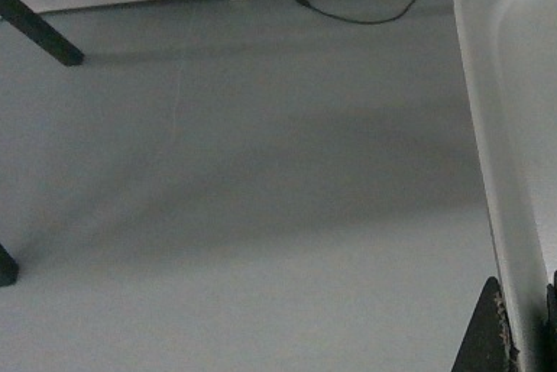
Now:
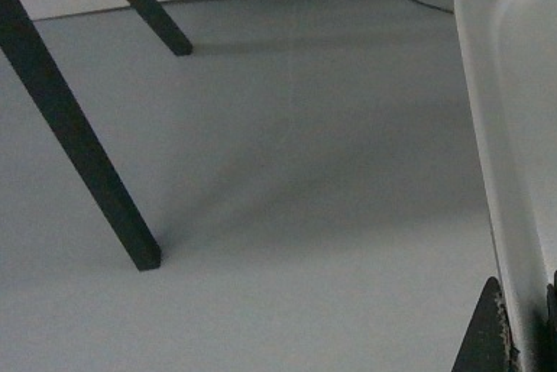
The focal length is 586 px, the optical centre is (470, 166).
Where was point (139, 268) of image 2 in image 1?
out of view
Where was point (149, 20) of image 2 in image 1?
[28, 32]
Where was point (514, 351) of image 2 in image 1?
on the gripper
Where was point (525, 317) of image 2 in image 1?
on the gripper
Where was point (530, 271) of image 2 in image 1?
on the gripper
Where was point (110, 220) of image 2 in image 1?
out of view
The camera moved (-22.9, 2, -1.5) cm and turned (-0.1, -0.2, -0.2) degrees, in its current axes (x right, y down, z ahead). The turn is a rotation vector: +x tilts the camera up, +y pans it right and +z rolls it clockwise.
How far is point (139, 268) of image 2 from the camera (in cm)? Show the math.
Match in image 1: out of view, so can't triangulate
Depth: about 101.1 cm
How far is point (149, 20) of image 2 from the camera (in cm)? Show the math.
Match in image 1: (28, 32)
Lens distortion: small
Corrected for the turn = (28, 32) rotated by (0.1, 0.2, 0.2) degrees = (31, 30)
Parallax in x = 31 - 149 = -118 px
Pixels from centre = 31 - 470 = -439 px
Depth = (focal length * move right - pixels from centre * move ahead) / parallax = (586 * (-22.9) - (-439) * (-1.5)) / (-118) = (-13419.4 - 658.5) / (-118) = -14077.9 / (-118) = 119.3 cm
